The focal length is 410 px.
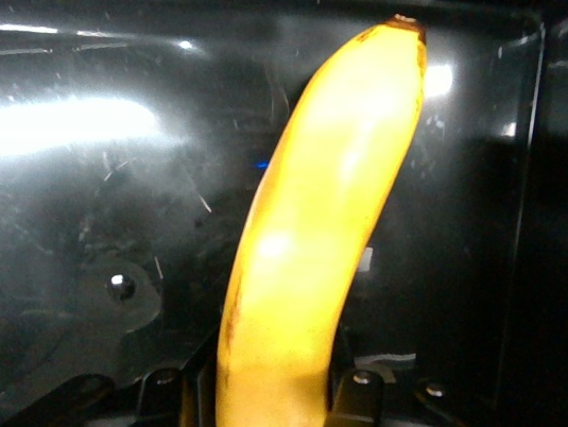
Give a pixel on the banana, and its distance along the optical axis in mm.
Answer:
(322, 231), 108 mm

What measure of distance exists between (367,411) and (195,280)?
0.269 feet

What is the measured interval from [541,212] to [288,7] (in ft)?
0.381

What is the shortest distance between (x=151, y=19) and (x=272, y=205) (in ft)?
0.273

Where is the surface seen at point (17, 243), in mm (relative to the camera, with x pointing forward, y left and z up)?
(154, 97, -11)

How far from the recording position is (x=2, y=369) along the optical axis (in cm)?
16.2

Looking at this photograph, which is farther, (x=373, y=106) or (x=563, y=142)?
(x=563, y=142)

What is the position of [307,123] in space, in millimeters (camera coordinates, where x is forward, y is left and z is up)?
(109, -6, 24)

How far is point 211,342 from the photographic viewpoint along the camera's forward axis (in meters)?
0.144

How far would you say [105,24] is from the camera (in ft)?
0.463

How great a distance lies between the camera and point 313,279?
0.360 ft

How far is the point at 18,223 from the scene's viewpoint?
15.3 cm

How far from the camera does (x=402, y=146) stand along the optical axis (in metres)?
0.110

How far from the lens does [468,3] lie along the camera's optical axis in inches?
5.49

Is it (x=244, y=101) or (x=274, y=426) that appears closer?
(x=274, y=426)

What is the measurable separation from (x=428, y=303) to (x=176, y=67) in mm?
127

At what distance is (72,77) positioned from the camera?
0.144 metres

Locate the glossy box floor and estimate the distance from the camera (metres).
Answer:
(68, 210), 0.152 metres

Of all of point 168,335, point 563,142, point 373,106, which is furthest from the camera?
point 168,335
